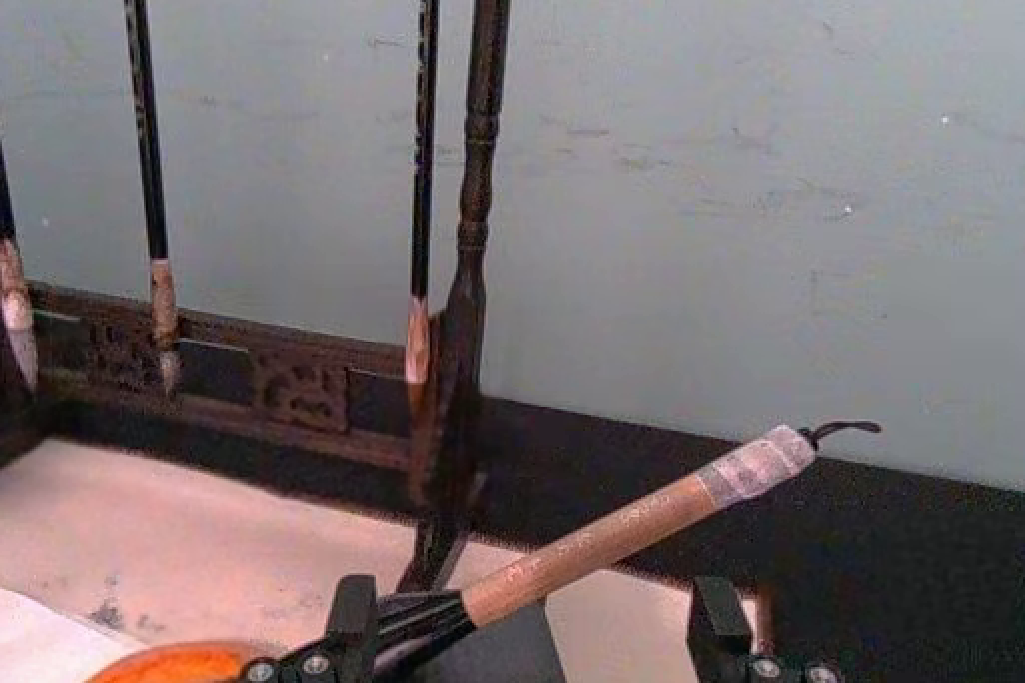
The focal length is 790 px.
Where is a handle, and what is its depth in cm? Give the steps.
Location: (772, 460)
Endpoints: (469, 614), (807, 441)
Apparent span = √((807 - 469)² + (614 - 441)²) = 380 px
Physical span ≈ 11.4 cm
Distance from the camera = focal length × physical span / apparent span = 790 × 11.4 / 380 = 23.7 cm
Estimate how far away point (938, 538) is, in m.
0.418
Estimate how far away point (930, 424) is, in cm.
47.1
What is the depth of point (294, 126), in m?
0.506
